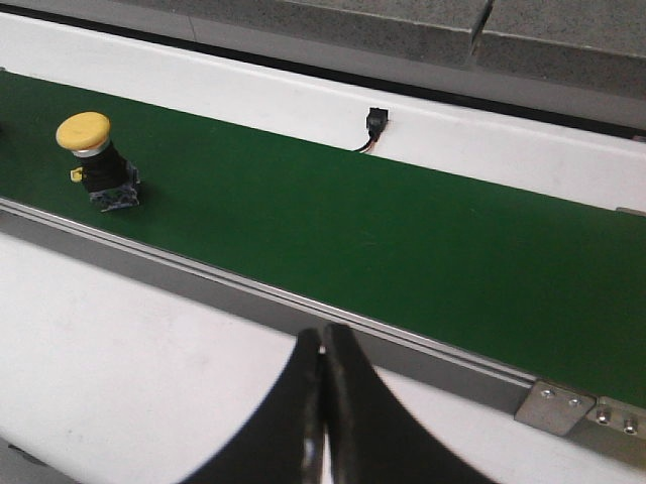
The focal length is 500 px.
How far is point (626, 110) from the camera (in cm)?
48.9
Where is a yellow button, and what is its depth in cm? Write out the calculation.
Location: (86, 130)
Edge pixels: (57, 131), (109, 131)
Size in pixels = 109 - 57 = 52 px
True size ≈ 3.4 cm
Depth = focal length * true size / size in pixels = 500 * 3.4 / 52 = 32.7 cm
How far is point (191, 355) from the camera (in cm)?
39.6
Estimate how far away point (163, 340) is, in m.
0.407
